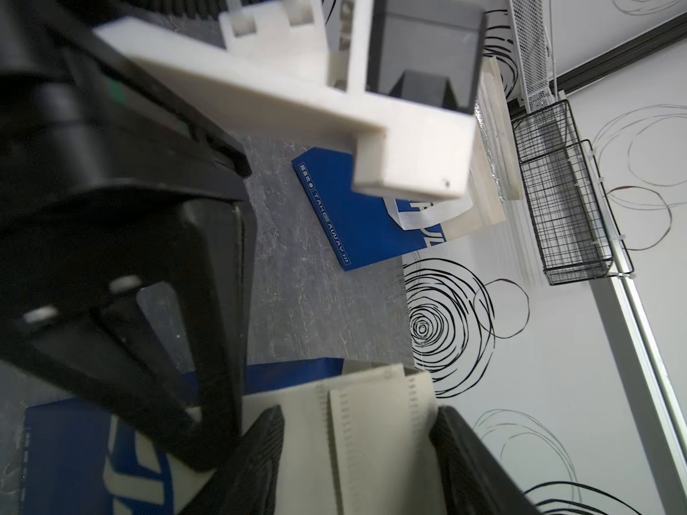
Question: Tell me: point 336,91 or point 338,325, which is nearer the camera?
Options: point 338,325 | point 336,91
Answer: point 336,91

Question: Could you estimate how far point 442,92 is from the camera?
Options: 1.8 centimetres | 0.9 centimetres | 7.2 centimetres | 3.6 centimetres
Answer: 7.2 centimetres

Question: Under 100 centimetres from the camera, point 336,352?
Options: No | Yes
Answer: Yes

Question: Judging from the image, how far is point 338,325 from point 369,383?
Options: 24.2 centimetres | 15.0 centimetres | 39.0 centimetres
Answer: 39.0 centimetres

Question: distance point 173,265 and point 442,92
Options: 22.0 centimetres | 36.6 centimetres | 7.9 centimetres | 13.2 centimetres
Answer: 7.9 centimetres

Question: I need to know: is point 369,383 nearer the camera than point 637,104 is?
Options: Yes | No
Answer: Yes

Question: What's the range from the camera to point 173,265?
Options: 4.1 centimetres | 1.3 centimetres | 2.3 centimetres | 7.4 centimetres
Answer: 7.4 centimetres

